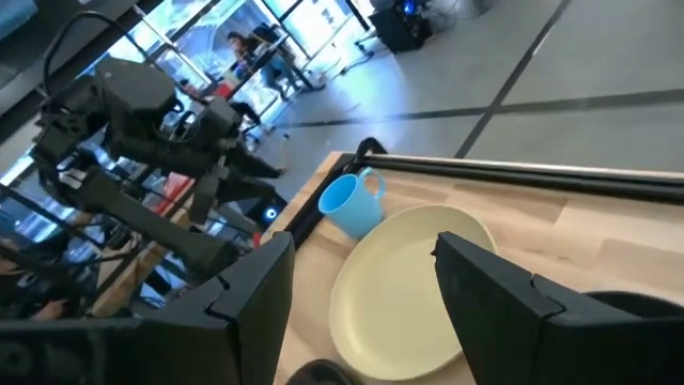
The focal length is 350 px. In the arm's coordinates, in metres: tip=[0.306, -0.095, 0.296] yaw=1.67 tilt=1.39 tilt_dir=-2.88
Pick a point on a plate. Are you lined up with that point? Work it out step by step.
Plate: pixel (412, 289)
Spot straight below the gripper: below the picture
Gap right in the picture ≈ -0.142 m
Gap up in the picture ≈ 0.253 m
Picture right, in the arm's axes = (cos(yaw), sin(yaw)) = (cos(1.67), sin(1.67)) = (-0.099, 0.995)
Picture up, in the arm's axes = (-sin(yaw), cos(yaw)) = (-0.995, -0.099)
Move = gap right * picture right + gap up * picture up = -0.142 * (-0.099, 0.995) + 0.253 * (-0.995, -0.099) = (-0.238, -0.166) m
Target = tip + move = (0.306, -0.095) + (-0.238, -0.166) = (0.068, -0.261) m
Length of the move = sqrt((-0.238)^2 + (-0.166)^2) = 0.290 m
Lined up (within 0.02 m)? 0.290 >= 0.02, so no
